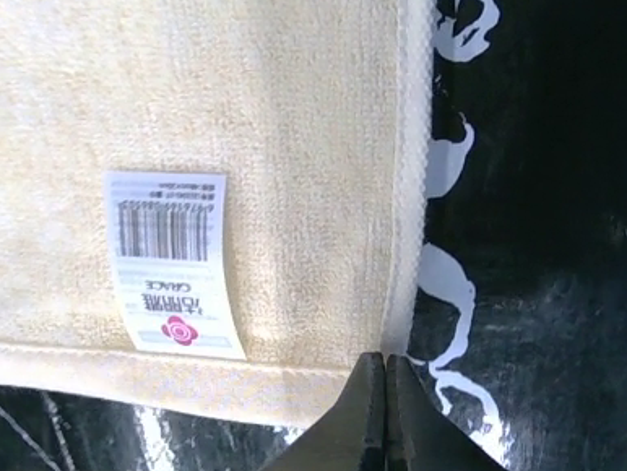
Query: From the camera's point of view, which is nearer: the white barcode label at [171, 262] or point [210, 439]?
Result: white barcode label at [171, 262]
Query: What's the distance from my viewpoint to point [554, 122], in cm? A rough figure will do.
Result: 13
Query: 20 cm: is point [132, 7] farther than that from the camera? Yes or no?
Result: No.
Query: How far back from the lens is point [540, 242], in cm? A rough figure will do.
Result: 14
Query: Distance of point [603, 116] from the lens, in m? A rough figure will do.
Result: 0.13
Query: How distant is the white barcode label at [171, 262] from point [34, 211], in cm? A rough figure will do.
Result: 4
